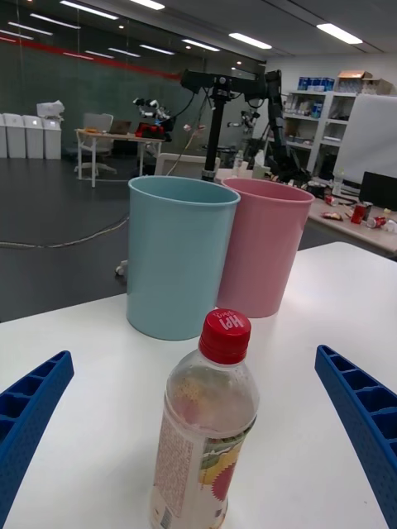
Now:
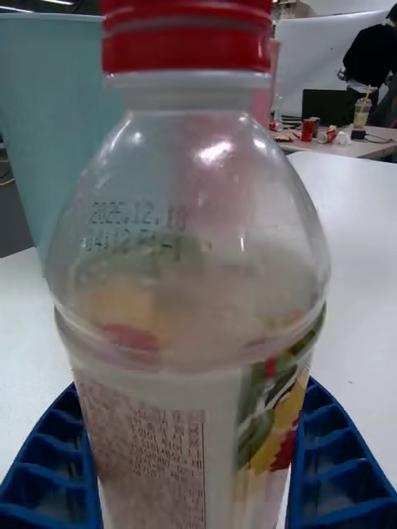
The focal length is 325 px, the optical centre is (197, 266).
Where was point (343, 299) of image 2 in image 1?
[319, 383]
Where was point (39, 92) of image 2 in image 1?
[161, 232]
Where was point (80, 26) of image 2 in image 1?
[191, 208]
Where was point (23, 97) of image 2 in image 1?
[152, 232]
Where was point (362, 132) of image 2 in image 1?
out of view
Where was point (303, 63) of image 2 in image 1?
[376, 136]
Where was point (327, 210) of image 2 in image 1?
[338, 308]
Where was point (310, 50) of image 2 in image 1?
[385, 125]
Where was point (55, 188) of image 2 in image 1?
[155, 278]
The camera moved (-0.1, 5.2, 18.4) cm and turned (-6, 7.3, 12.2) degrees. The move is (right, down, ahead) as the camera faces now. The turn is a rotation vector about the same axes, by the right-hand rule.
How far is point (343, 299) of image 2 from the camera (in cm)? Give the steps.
In image 1: (319, 383)
Lens distortion: small
With the camera's turn undone = (319, 383) rotated by (6, -7.3, -12.2) degrees = (288, 320)
Shift in x = 288 − 343 = -55 px
Pixels from centre = 288 − 197 = 91 px
Depth = (focal length × move right − pixels from centre × move ahead) / shift = (325 × (-0.1) − 91 × 18.4) / (-55) = (-32.5 − 1674.4) / (-55) = -1706.9 / (-55) = 31.0 cm
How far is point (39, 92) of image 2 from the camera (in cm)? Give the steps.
In image 1: (161, 232)
Lens distortion: small
With the camera's turn undone = (161, 232) rotated by (6, -7.3, -12.2) degrees = (107, 209)
Shift in y = 209 − 92 = 117 px
Pixels from centre = 209 − 266 = -57 px
Depth = (focal length × move down − pixels from centre × move ahead) / shift = (325 × 5.2 − (-57) × 18.4) / 117 = (1690 − (-1048.8)) / 117 = 2738.8 / 117 = 23.4 cm
